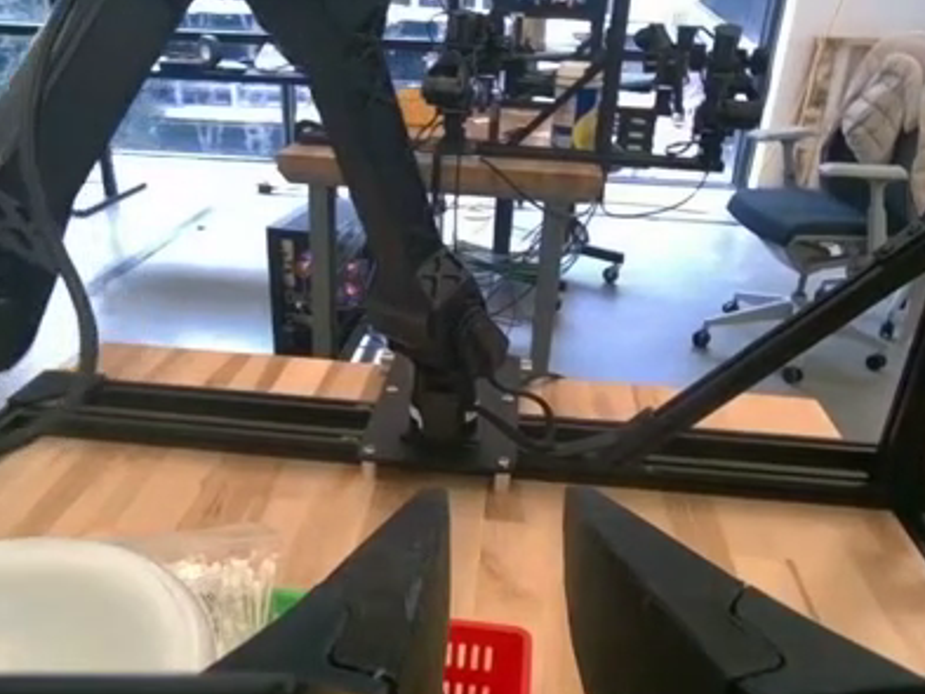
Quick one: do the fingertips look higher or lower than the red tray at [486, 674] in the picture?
higher
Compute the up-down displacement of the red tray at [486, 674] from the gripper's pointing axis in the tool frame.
223 mm down
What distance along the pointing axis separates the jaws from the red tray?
229 mm
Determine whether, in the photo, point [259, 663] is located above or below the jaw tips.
below
